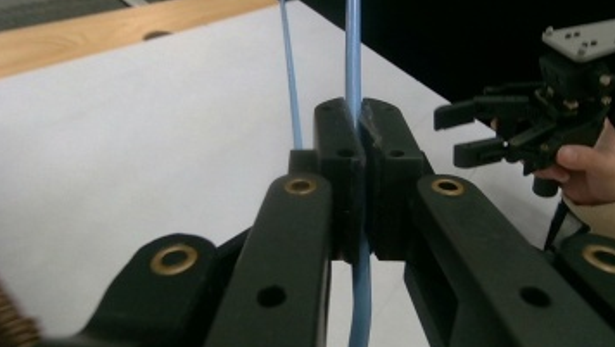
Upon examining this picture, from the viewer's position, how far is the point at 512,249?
6.0cm

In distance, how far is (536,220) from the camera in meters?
0.428

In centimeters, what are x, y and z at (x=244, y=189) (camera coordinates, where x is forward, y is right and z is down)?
(34.9, -5.7, 1.4)

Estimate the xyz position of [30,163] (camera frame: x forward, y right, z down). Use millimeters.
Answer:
(309, -220, -8)

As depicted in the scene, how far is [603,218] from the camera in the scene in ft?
1.127

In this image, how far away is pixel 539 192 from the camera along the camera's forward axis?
14.82 inches

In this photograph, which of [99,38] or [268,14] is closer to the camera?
[99,38]

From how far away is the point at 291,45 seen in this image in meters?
0.530

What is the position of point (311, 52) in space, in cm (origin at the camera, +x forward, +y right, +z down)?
(53.4, 0.7, -17.4)

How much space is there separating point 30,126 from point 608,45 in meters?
0.482

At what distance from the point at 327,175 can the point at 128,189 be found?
275 millimetres

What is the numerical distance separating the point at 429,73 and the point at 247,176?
0.818 m

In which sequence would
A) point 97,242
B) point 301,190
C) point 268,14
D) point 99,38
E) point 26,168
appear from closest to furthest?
1. point 301,190
2. point 97,242
3. point 26,168
4. point 99,38
5. point 268,14

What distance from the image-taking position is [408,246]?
0.089 meters

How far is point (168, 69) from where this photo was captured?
427 mm

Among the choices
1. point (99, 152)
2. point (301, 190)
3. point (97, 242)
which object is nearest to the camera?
point (301, 190)

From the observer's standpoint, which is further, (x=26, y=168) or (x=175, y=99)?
(x=175, y=99)

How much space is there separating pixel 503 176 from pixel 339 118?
429 mm

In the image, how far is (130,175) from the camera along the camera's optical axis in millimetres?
326

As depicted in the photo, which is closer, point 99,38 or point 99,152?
point 99,152

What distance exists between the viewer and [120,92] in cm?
38.5

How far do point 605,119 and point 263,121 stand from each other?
0.320m

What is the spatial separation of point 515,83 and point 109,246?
398 mm
